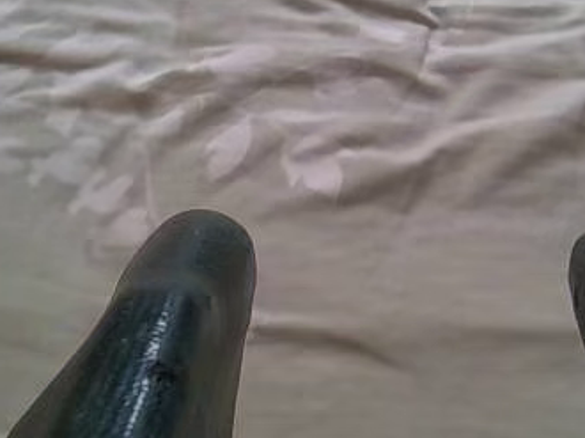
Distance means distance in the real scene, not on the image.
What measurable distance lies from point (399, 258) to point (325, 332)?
49 millimetres

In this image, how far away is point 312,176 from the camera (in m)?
0.34

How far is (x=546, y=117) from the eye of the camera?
13.99 inches

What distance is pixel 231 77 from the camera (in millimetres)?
370

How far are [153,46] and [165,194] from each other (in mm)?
92

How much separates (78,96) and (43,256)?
0.09 metres

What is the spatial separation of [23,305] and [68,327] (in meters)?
0.02

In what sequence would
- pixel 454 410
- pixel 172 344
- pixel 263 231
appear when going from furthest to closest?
1. pixel 263 231
2. pixel 454 410
3. pixel 172 344

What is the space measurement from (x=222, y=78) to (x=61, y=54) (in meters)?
0.08

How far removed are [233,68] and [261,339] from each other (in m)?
0.15

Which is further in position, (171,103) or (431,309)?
(171,103)

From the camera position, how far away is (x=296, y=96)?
14.31 inches

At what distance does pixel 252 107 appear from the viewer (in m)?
0.36

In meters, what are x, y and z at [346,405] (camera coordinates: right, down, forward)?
(0.022, 0.074, 0.285)

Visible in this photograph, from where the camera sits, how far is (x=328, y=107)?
360 mm

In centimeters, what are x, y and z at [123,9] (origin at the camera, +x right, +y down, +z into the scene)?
(-9.1, -11.4, 39.4)

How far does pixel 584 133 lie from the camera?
35.1 cm

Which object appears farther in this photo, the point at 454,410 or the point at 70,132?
the point at 70,132

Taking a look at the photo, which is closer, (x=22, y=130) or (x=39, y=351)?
(x=39, y=351)

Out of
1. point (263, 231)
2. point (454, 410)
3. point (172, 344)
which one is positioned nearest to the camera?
point (172, 344)

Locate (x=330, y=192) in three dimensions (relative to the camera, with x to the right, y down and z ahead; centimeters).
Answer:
(1.8, -1.3, 33.4)

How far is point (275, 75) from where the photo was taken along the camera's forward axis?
0.37 m

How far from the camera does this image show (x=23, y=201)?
33.3cm
